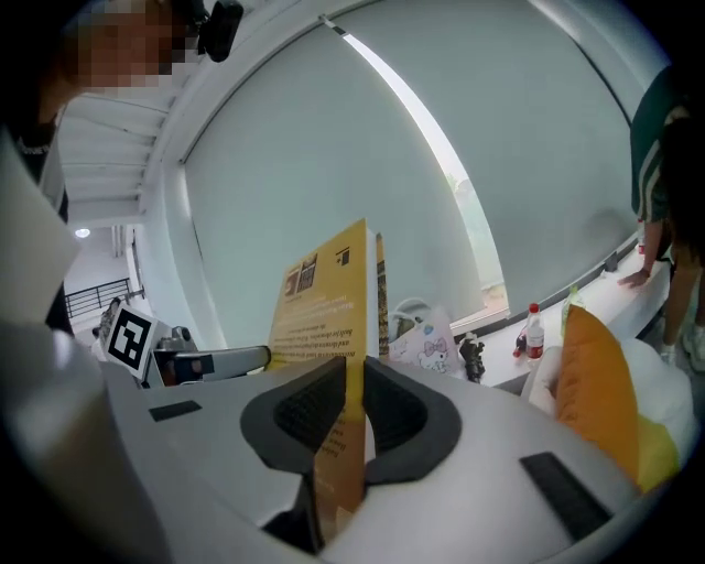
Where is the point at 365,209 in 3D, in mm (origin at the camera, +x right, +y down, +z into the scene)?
(50, -283, 669)

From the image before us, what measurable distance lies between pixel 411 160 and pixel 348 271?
0.685m

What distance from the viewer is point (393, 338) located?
734mm

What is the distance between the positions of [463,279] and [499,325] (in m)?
0.303

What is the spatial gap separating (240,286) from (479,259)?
4.329 feet

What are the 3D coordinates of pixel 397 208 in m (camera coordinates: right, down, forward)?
(0.177, -0.277, 0.635)

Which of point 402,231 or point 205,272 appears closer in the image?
point 402,231

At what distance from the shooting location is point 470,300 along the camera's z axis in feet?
2.103

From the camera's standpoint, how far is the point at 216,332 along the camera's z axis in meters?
1.083

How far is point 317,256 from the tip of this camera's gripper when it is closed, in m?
0.100

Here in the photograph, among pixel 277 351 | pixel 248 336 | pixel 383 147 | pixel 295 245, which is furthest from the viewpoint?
pixel 248 336

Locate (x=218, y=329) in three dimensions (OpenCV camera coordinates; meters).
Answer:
(-1.101, 0.433, 1.107)

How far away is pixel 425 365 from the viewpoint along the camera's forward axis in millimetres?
565

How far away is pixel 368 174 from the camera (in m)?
0.631

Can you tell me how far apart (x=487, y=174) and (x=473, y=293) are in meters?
0.486

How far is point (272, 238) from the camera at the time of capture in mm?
822

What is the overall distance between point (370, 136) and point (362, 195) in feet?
0.903

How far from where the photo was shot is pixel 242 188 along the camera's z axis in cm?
82.4

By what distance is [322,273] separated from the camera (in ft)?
0.499

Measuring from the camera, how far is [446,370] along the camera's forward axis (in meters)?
0.557

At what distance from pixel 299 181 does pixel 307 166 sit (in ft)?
0.264

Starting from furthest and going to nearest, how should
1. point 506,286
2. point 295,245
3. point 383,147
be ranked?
point 295,245
point 383,147
point 506,286

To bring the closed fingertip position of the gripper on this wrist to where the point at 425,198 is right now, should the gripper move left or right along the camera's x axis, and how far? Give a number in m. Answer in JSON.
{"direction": "right", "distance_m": 0.295}

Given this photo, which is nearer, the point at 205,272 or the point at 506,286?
the point at 506,286

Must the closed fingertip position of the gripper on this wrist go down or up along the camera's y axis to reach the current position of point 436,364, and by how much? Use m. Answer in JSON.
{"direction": "down", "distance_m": 0.285}

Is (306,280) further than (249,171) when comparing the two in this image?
No

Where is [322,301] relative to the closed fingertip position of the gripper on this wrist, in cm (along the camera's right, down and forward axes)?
(-2.0, -3.2, 3.6)
